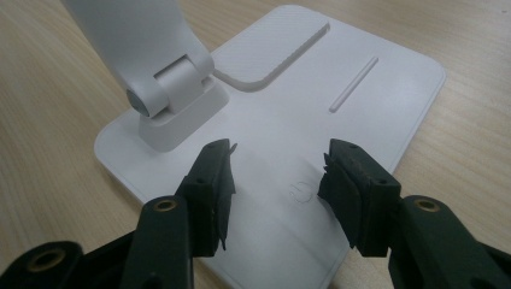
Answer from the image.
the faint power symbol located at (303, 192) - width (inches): 0.4
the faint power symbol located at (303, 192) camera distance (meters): 0.110
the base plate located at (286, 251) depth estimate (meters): 0.097
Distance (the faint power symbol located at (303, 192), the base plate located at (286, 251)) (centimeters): 2.5
